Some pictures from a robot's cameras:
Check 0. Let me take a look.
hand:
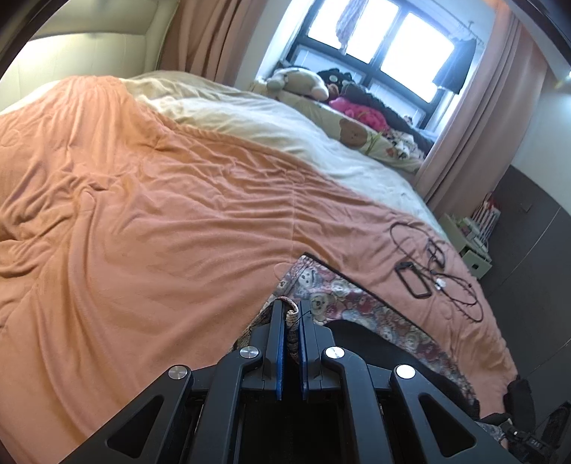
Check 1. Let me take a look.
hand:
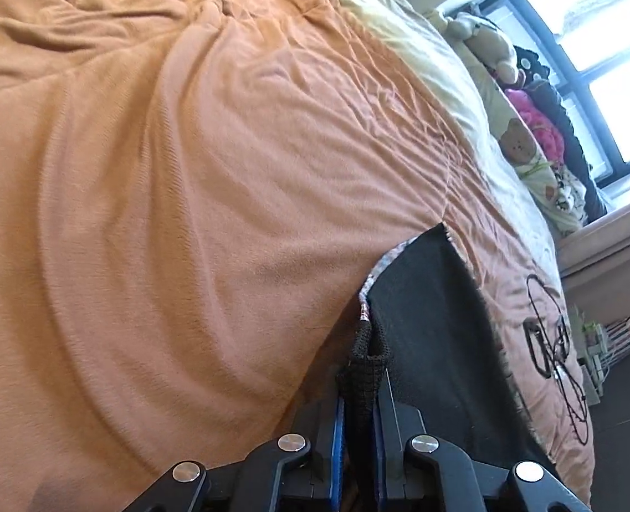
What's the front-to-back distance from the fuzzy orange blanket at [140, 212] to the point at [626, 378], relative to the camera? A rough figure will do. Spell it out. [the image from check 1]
nine hundred thirty-eight millimetres
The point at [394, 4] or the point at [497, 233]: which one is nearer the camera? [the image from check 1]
the point at [497, 233]
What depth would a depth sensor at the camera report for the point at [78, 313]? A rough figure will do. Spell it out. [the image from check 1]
one hundred twenty-six millimetres
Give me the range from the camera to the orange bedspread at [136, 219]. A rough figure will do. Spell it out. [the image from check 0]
three hundred two millimetres
